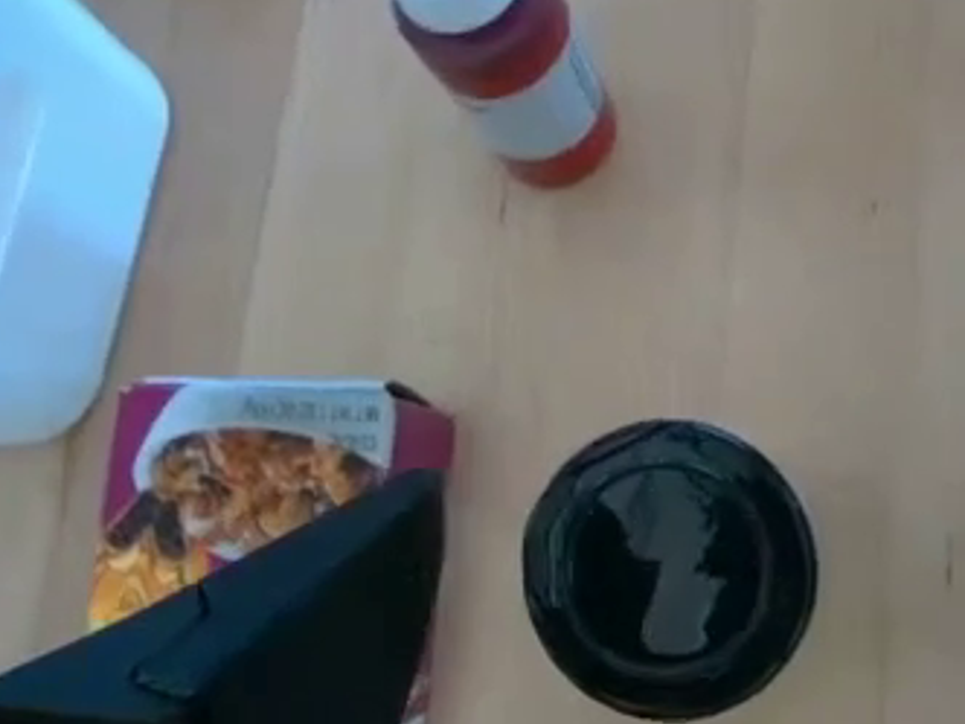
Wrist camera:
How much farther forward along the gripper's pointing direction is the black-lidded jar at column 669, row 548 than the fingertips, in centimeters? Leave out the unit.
2.4
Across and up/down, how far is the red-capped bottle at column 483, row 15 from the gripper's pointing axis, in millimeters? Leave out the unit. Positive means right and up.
(-38, 54)
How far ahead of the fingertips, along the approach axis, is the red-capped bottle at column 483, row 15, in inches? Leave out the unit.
3.9
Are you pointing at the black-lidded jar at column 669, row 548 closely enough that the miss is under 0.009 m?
nope
